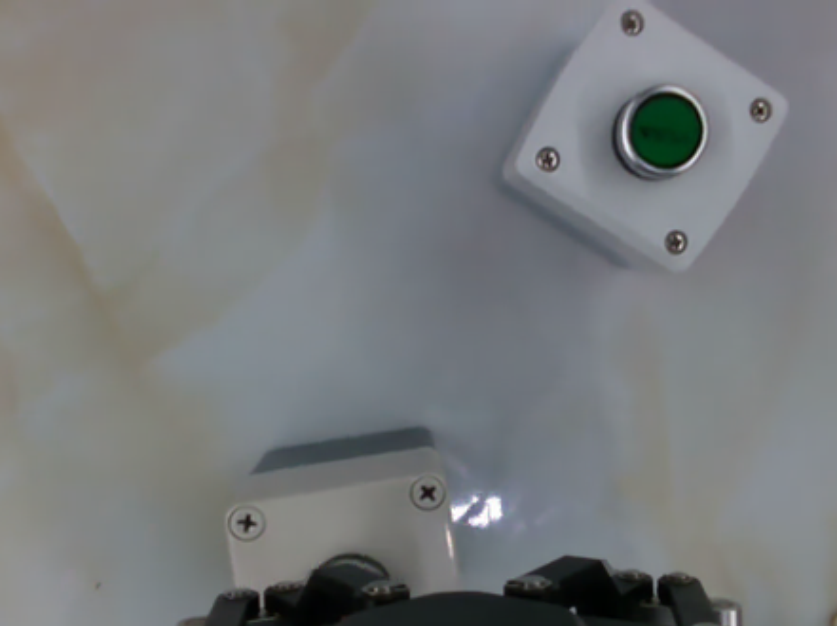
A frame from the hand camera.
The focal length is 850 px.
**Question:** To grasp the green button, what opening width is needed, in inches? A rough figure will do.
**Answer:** approximately 1 inch

